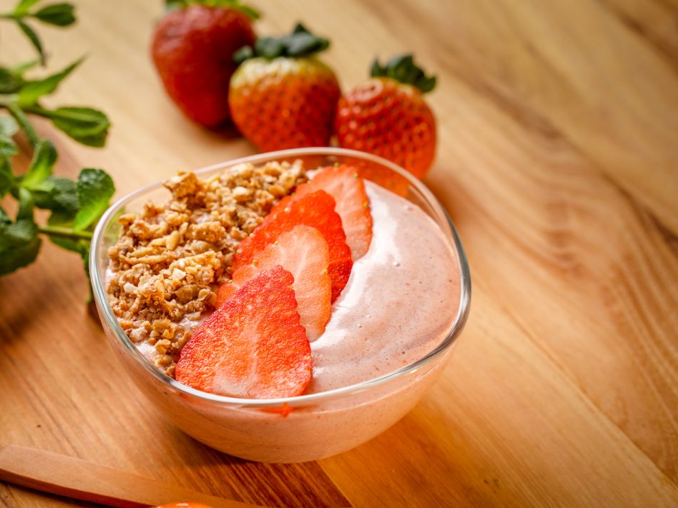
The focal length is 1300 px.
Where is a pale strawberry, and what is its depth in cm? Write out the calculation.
Location: (302, 269)
Endpoints: (260, 251), (331, 300)
Size in pixels = sqrt((331 - 260)^2 + (300 - 251)^2) = 86 px
Real size: about 2.9 cm
Distance = focal length * real size / size in pixels = 1300 * 2.9 / 86 = 43.8 cm
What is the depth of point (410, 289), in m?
0.447
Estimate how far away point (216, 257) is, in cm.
45.9
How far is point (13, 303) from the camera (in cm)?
52.2
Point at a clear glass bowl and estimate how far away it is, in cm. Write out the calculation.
Location: (289, 413)
Endpoints: (127, 370), (465, 319)
Size in pixels = sqrt((465 - 127)^2 + (370 - 319)^2) = 342 px
Real size: about 11.3 cm
Distance = focal length * real size / size in pixels = 1300 * 11.3 / 342 = 43.0 cm
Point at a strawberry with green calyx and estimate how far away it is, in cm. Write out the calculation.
Location: (284, 92)
Endpoints: (281, 148), (297, 25)
Size in pixels = sqrt((297 - 281)^2 + (148 - 25)^2) = 124 px
Real size: about 5.4 cm
Distance = focal length * real size / size in pixels = 1300 * 5.4 / 124 = 56.6 cm
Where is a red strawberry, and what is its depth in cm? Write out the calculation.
Location: (251, 344)
Endpoints: (198, 388), (295, 303)
Size in pixels = sqrt((295 - 198)^2 + (388 - 303)^2) = 129 px
Real size: about 4.2 cm
Distance = focal length * real size / size in pixels = 1300 * 4.2 / 129 = 42.3 cm
